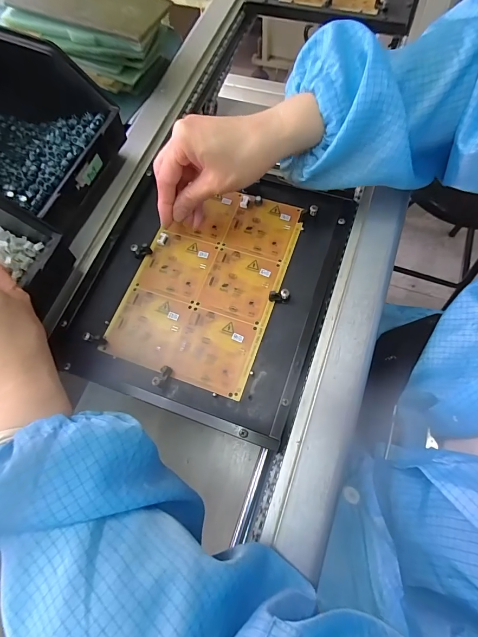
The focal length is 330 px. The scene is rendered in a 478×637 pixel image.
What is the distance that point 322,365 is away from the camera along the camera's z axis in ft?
0.952

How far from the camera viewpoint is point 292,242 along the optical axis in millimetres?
345

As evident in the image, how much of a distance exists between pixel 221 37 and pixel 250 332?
17.59 inches

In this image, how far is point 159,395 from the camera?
29.5 centimetres

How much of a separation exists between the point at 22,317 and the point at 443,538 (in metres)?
0.294

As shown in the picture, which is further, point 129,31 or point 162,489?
point 129,31

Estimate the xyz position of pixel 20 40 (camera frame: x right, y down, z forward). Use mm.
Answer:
(-202, -257, 310)

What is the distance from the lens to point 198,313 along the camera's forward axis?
322mm

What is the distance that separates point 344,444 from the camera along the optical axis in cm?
26.9

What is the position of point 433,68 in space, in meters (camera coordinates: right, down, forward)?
(0.146, -0.188, 0.251)

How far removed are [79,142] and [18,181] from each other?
0.074 metres

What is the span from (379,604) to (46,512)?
1.268 feet

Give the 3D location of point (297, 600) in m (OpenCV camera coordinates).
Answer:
(0.036, 0.176, 0.209)

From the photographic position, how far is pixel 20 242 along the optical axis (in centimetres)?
31.3

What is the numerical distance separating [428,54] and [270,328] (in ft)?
0.803

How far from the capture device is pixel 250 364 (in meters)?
0.302

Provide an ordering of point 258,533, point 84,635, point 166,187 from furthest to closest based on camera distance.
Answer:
point 166,187 > point 258,533 > point 84,635

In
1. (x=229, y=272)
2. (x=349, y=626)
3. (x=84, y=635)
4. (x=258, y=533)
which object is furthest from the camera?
(x=229, y=272)

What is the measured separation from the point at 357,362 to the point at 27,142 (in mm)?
447

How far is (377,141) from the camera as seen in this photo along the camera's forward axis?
0.269m

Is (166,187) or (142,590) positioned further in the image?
(166,187)

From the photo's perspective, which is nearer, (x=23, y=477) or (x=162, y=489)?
(x=23, y=477)

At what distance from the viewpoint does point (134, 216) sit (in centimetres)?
36.5
